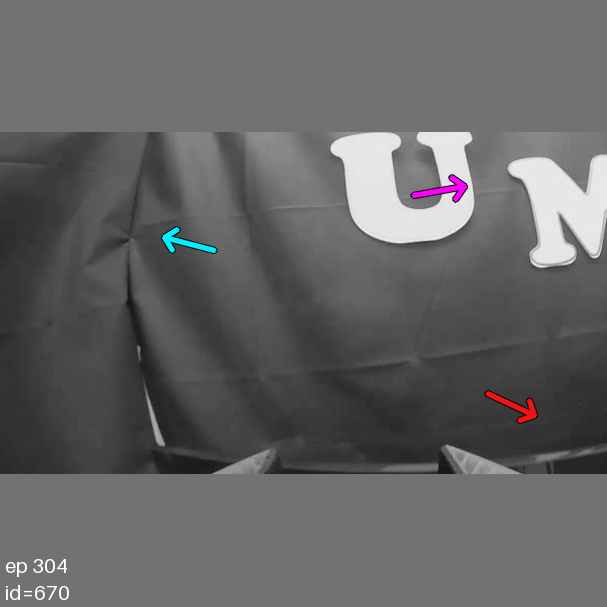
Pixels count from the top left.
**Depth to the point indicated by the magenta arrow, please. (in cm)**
66.1 centimetres

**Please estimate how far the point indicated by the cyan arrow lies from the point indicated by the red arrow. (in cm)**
95.7 centimetres

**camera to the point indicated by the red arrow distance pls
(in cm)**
58.5 centimetres

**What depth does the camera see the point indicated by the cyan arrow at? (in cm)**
70.6 centimetres

